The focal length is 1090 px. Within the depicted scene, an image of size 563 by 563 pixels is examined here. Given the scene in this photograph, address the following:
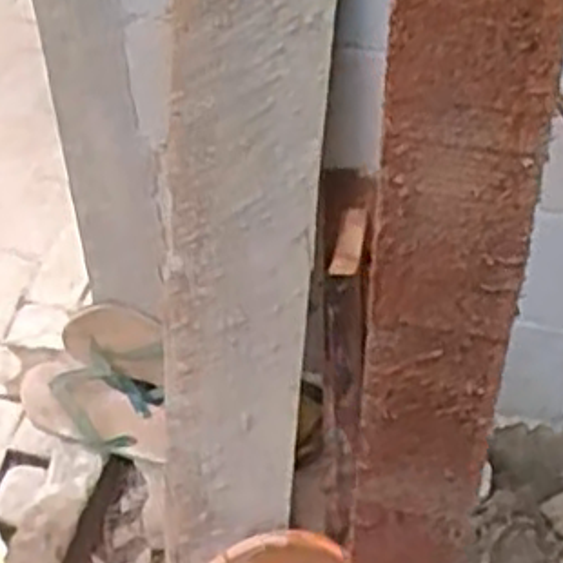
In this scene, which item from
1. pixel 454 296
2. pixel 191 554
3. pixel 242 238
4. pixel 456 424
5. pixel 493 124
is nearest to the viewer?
pixel 493 124

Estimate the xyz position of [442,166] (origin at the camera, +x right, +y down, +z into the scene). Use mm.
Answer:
(36, -26, 241)

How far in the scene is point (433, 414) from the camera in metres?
0.305

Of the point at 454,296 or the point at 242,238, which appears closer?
the point at 454,296

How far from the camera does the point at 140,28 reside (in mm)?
1257

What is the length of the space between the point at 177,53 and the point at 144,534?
2.563 ft

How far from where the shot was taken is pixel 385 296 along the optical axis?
0.906ft

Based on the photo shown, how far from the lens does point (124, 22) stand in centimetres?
126.2

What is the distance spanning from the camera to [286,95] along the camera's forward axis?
45.15 inches

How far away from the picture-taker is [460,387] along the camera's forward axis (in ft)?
0.966

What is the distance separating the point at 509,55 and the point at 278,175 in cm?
100.0

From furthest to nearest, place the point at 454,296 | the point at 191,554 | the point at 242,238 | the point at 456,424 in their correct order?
1. the point at 191,554
2. the point at 242,238
3. the point at 456,424
4. the point at 454,296

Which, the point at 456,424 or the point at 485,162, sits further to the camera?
the point at 456,424

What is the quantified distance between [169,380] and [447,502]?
107.6cm

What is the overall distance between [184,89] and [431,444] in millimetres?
894

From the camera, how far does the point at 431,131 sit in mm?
235

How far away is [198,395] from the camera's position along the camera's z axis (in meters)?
1.390

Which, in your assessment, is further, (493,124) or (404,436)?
(404,436)

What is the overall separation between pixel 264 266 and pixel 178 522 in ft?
1.483

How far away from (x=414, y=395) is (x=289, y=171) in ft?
3.025

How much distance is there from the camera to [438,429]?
1.013 ft

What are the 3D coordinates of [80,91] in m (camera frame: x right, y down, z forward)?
(-0.259, -0.244, 1.380)

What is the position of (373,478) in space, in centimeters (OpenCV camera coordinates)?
(2.7, 5.8, 33.3)
